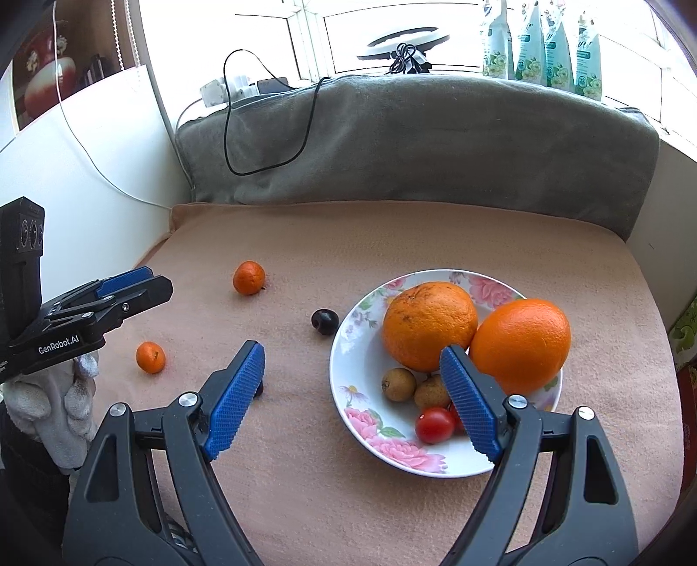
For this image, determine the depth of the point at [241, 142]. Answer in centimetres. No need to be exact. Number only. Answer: 36
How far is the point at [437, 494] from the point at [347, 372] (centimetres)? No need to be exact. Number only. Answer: 11
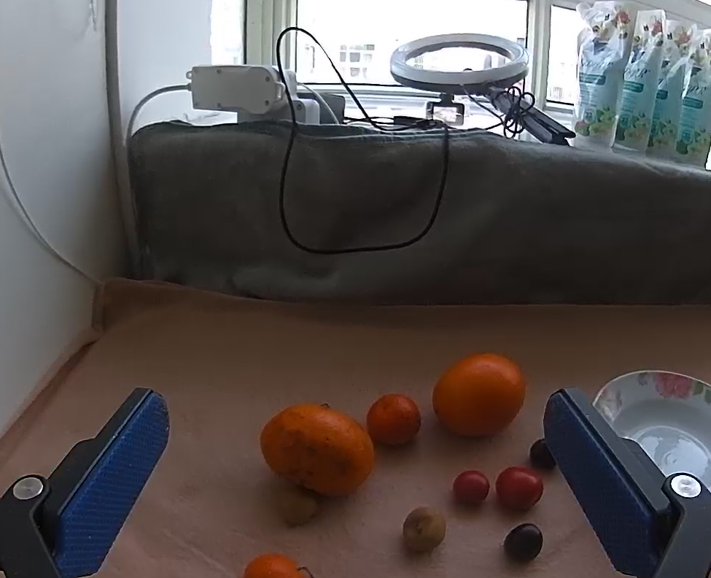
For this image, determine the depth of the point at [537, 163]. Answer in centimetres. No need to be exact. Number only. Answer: 41
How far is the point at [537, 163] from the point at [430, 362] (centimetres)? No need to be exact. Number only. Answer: 22
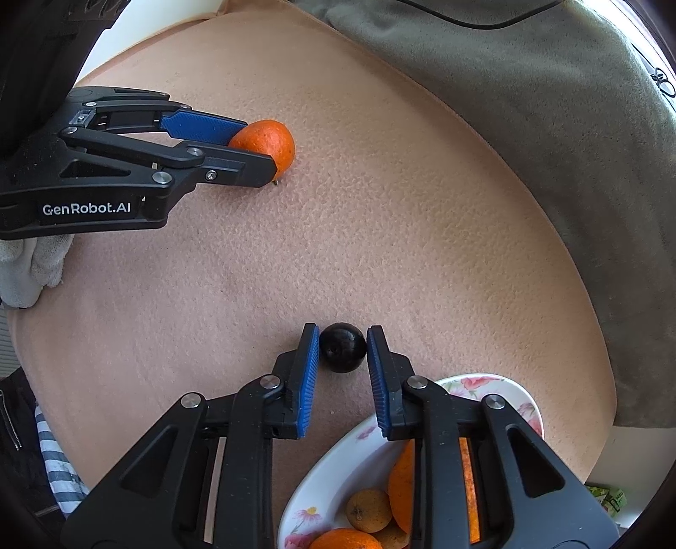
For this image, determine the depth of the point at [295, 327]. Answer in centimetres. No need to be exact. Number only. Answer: 13
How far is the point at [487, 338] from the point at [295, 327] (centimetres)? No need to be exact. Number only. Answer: 12
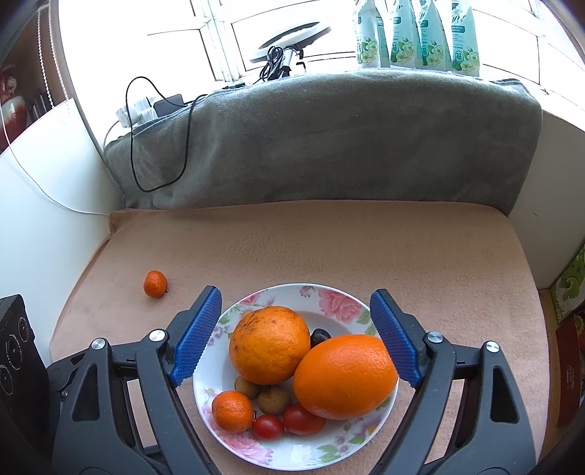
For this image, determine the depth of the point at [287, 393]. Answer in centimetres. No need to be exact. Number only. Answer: 15
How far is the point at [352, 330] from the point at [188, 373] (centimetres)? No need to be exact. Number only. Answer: 15
